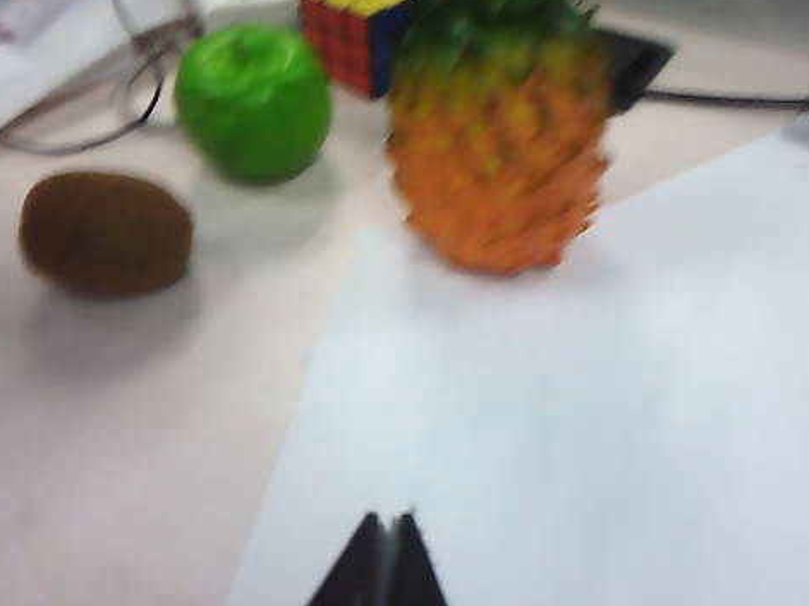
Counting only the direction the gripper points, the orange pineapple is ahead of the jaw tips by 21.9 cm.
To reach the orange pineapple, the hand has to go right.
